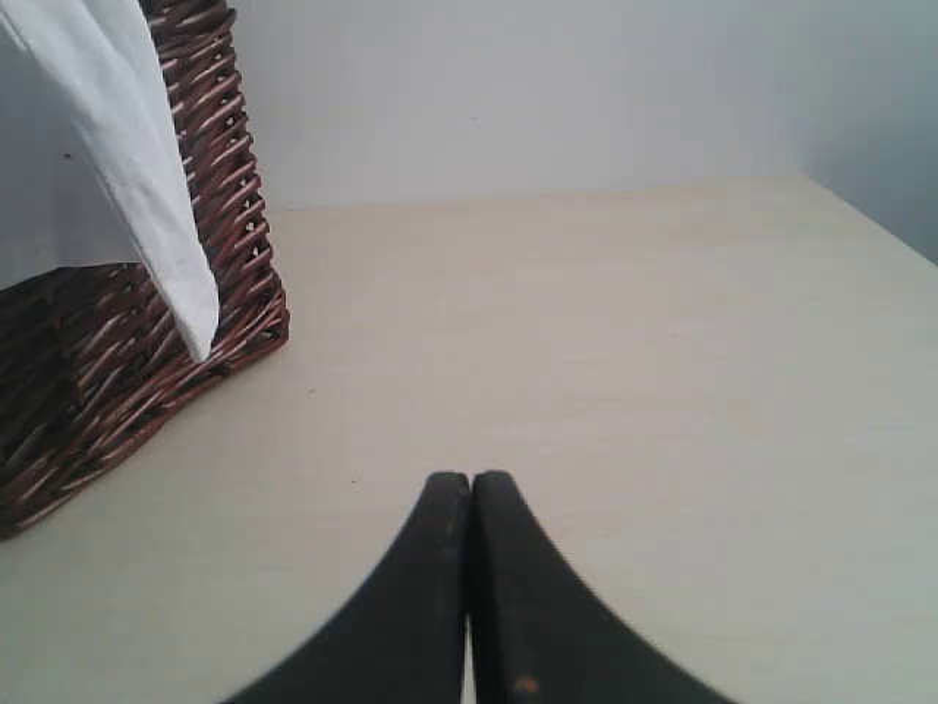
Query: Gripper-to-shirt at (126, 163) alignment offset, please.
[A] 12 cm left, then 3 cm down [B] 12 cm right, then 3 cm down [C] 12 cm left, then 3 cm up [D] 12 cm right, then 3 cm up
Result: C
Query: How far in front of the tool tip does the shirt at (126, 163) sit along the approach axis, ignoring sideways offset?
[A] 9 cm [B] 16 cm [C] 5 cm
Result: B
